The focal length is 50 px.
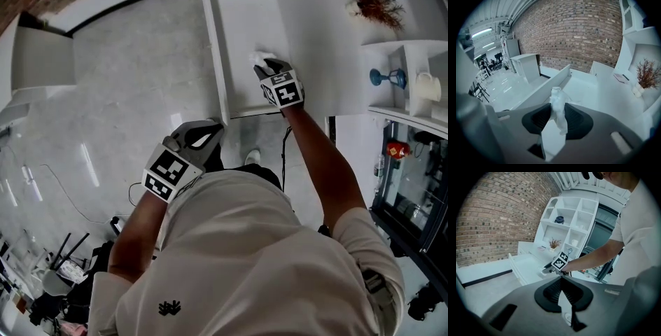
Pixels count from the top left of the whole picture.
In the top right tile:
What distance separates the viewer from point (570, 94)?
0.316 m

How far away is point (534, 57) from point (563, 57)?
848mm

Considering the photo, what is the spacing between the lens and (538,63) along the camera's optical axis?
1506 mm

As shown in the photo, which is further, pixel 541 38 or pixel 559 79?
pixel 541 38

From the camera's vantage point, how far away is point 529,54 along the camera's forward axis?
1238 millimetres

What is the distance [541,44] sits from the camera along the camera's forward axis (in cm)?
107.2

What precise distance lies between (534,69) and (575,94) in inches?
55.22

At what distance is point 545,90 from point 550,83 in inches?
1.70

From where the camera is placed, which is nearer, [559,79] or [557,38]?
[559,79]

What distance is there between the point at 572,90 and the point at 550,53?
1.093 meters

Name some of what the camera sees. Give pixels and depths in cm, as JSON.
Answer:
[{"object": "brick wall", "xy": [584, 38], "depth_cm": 59.1}, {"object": "open white drawer", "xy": [584, 86], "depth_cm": 37.2}]

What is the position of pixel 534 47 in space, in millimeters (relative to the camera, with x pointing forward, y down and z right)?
(1222, -1029, -739)

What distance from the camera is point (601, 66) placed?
46.1cm

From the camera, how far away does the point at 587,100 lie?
26.9 centimetres

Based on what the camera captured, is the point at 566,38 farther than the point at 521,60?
No

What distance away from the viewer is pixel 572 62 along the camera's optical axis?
944mm

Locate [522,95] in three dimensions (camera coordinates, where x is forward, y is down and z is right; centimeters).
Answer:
(98.0, 35.2, -86.2)

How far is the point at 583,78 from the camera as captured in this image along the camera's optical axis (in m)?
0.425
